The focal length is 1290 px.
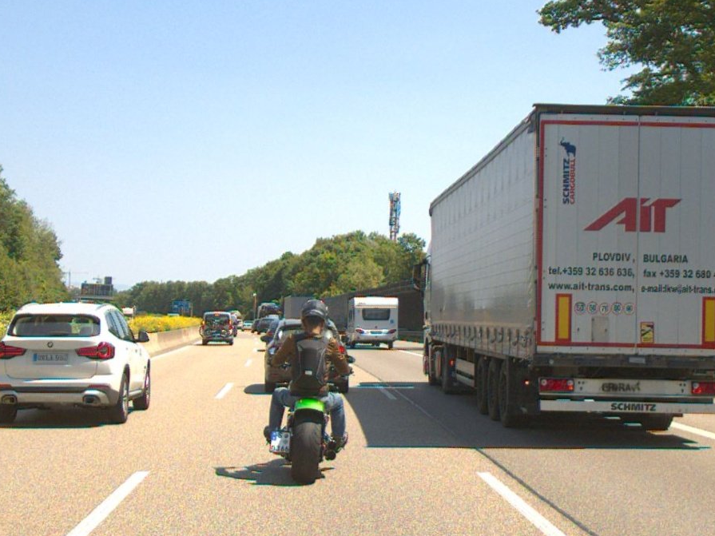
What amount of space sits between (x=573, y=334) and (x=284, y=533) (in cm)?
717

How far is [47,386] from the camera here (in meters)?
16.9

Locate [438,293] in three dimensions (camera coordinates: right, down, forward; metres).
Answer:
(1.78, 0.54, 28.22)

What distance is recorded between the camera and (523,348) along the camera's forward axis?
1679cm

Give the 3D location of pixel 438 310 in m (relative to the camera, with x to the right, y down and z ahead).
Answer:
(1.78, 0.90, 28.62)

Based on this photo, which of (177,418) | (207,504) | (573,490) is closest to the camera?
(207,504)

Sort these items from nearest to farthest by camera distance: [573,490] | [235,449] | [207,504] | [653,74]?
[207,504] < [573,490] < [235,449] < [653,74]

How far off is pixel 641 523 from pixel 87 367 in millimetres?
9324

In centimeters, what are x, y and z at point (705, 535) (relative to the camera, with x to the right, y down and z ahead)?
(250, 183, 926)

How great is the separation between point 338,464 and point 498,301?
7.17 m

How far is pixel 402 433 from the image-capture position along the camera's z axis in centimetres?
1717

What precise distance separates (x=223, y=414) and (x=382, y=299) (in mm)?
45936

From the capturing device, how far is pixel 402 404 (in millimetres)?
23094

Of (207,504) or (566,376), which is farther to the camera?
(566,376)

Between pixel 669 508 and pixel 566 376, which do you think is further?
pixel 566 376

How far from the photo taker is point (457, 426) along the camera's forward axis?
60.4ft

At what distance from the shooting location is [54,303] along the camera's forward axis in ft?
58.1

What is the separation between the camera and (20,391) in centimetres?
1692

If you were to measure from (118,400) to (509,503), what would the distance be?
8522mm

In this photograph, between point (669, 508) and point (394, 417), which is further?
point (394, 417)

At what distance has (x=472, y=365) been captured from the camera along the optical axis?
2311 centimetres

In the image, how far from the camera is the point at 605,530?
9410 millimetres

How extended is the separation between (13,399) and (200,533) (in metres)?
8.49
